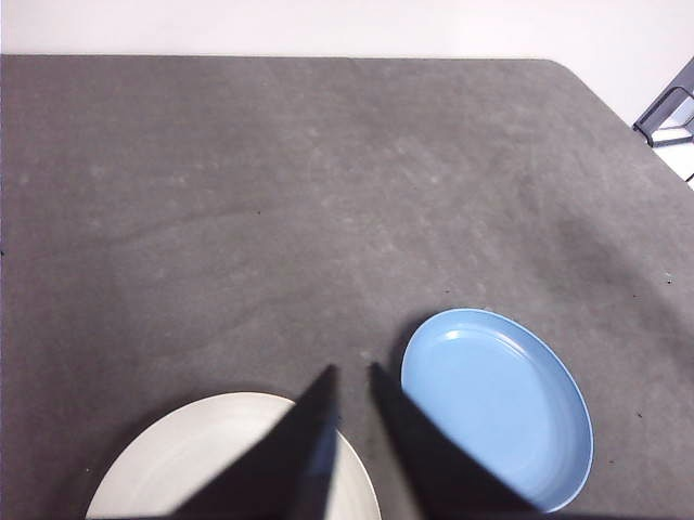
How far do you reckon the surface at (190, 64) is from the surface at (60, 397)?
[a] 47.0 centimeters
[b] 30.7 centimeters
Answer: [a] 47.0 centimeters
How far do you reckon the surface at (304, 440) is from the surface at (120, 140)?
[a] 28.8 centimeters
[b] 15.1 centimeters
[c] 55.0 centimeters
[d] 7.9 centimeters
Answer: [c] 55.0 centimeters
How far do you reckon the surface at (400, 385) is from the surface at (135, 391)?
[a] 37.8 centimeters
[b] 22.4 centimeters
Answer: [b] 22.4 centimeters
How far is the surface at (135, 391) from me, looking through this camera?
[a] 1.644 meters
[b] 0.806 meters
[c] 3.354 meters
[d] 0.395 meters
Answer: [d] 0.395 meters
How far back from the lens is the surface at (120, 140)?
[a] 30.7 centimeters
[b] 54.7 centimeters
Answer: [b] 54.7 centimeters
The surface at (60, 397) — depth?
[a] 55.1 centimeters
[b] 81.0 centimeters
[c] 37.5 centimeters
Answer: [c] 37.5 centimeters
